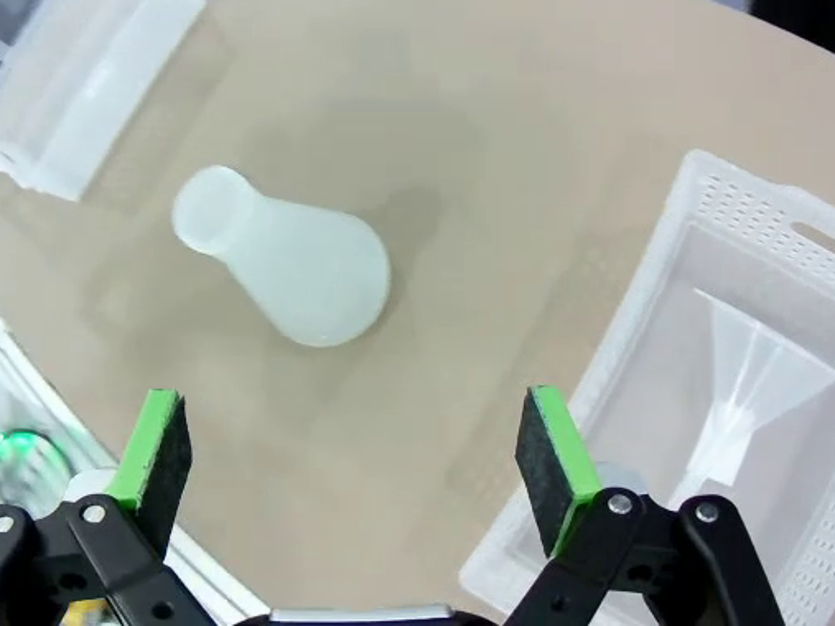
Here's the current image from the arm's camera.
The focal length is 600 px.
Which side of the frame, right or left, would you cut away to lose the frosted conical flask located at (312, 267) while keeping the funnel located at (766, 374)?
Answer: left
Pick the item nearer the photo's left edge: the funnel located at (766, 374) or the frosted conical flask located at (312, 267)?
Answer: the frosted conical flask
